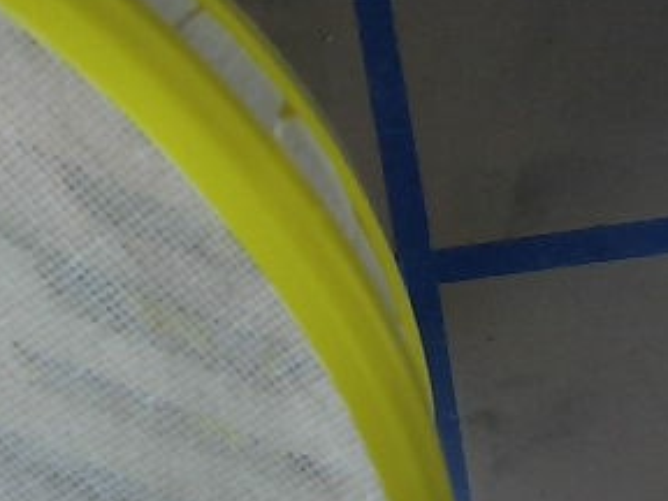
The estimated depth of point (260, 425) from the camera is 15 cm.
Measured in 3D, the distance from point (643, 10) to point (460, 284) is 9 cm.
From the lens, point (89, 105) is about 14 cm away.
Point (485, 179) and point (5, 42) differ in depth, and the closer of them is point (5, 42).
Measured from the camera, point (643, 10) is 27 cm away.
The distance between the camera and point (460, 284) comes out to 30 cm.
The z-distance from the camera to point (420, 1) is 28 cm.
The distance separating point (420, 1) and point (485, 179) is roughly 5 cm.
